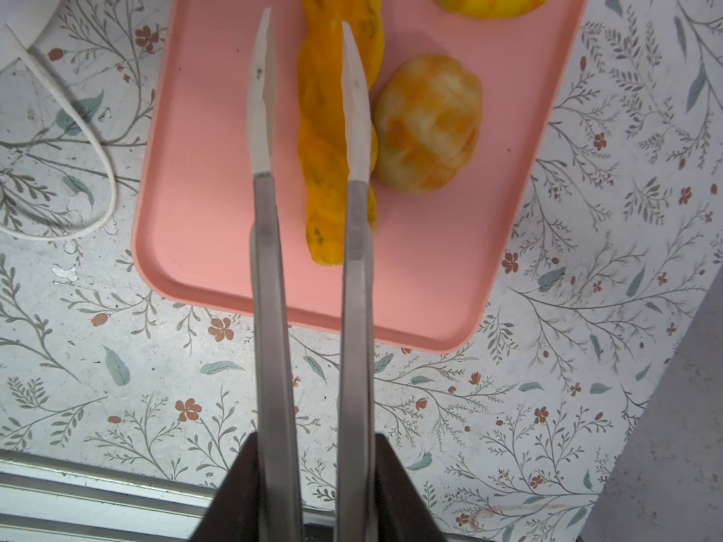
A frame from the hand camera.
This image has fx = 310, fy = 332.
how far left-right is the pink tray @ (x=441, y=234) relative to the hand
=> About 10.2 centimeters right.
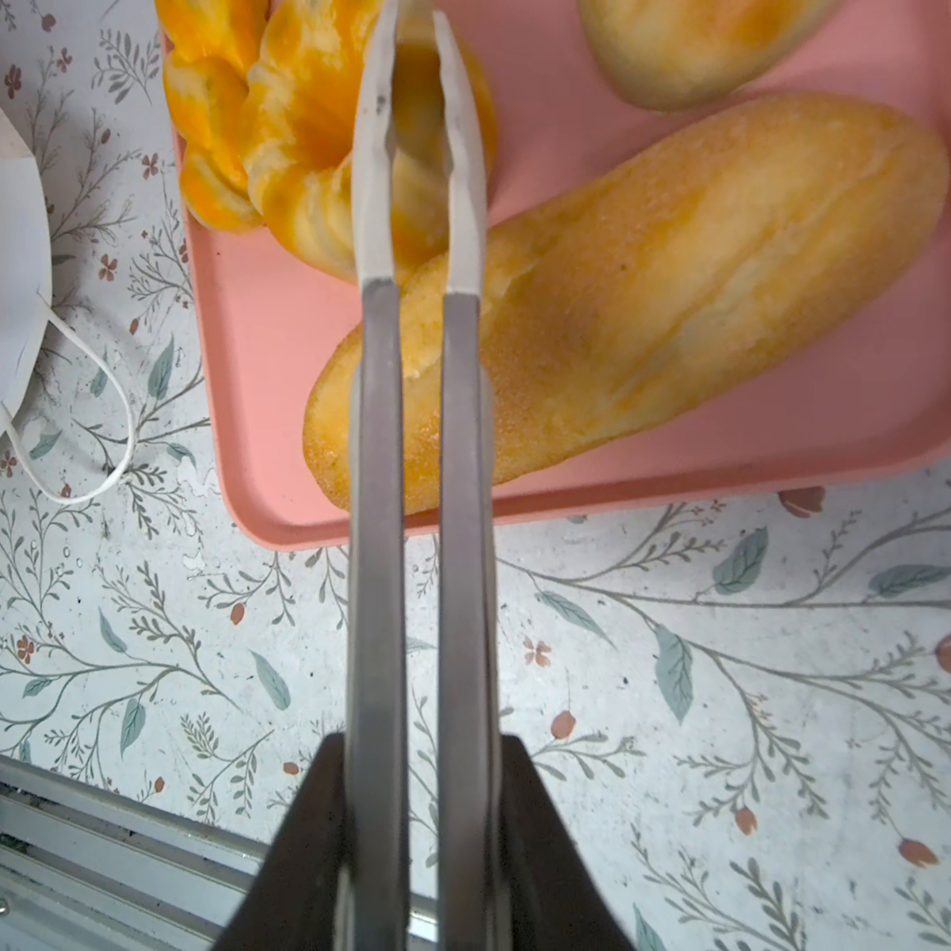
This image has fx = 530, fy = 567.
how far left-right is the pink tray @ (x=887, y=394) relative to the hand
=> About 13.5 centimeters right.
